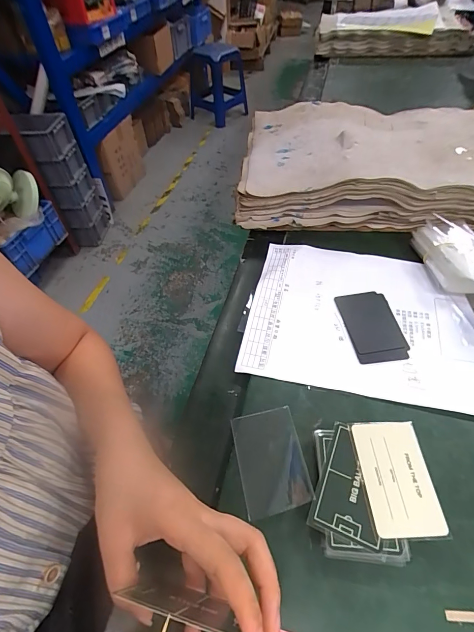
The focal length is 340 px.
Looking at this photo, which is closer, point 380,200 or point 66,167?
point 380,200

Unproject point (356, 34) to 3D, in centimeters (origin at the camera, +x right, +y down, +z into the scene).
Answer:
(34.1, -80.5, 97.7)

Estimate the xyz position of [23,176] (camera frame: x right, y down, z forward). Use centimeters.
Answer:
(-82.9, -54.3, 132.8)

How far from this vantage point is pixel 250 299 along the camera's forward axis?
0.42 metres

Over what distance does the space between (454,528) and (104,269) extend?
1606 mm

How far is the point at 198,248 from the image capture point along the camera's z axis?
170.9 centimetres

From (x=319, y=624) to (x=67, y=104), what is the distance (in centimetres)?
180.2

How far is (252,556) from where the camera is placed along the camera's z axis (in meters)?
0.21

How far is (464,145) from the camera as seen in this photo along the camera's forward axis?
0.50 metres

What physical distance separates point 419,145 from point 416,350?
0.34 meters

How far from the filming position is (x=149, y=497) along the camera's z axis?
0.23m

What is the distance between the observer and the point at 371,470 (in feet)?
0.92

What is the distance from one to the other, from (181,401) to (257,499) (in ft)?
3.11

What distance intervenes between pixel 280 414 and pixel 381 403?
0.10m

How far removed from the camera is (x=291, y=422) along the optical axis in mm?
322

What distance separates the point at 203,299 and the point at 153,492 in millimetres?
1267

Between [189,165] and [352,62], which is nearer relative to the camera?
[352,62]

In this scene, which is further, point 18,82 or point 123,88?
point 123,88

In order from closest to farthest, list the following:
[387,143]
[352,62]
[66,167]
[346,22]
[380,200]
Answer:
[380,200] < [387,143] < [352,62] < [346,22] < [66,167]

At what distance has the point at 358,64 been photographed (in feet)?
3.34

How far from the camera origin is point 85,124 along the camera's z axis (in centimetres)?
154.0

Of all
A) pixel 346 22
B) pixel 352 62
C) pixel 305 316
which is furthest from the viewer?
pixel 346 22

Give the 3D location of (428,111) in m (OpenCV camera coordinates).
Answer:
(0.323, -0.344, 0.575)
